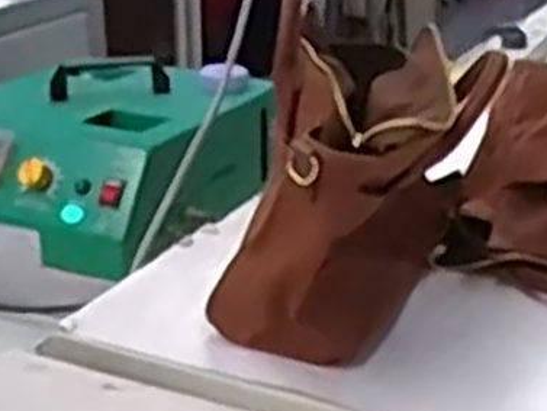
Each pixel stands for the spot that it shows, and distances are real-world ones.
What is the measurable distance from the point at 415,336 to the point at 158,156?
43.6 cm

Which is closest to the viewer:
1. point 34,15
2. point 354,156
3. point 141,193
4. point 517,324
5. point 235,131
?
point 354,156

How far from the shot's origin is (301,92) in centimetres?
85.1

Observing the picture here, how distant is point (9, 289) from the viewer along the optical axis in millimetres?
1233

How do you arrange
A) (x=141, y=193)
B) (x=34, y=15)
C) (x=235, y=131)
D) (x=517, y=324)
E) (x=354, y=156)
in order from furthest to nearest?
1. (x=34, y=15)
2. (x=235, y=131)
3. (x=141, y=193)
4. (x=517, y=324)
5. (x=354, y=156)

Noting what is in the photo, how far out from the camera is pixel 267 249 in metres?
0.791

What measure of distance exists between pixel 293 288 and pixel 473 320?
0.177 metres

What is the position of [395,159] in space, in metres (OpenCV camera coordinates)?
(0.080, -0.031, 0.764)

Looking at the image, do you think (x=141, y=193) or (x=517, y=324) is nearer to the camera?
(x=517, y=324)

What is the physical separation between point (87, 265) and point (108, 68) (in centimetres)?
31.8

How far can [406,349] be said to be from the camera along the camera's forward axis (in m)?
0.837

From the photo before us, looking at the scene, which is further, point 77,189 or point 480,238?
point 77,189

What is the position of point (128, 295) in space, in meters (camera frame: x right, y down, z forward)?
(-0.117, 0.073, 0.952)

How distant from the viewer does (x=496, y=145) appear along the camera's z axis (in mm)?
1014

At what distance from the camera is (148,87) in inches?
53.70

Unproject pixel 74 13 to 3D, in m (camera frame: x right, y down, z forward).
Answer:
(-0.293, -0.283, 1.736)

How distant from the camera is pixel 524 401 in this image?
2.582 ft

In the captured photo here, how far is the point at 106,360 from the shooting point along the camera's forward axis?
0.825 meters

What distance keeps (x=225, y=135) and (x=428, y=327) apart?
50.7cm

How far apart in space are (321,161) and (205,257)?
0.294 metres

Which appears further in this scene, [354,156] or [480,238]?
[480,238]

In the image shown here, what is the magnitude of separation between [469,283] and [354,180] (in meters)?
0.229

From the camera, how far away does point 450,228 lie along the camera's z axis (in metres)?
0.979
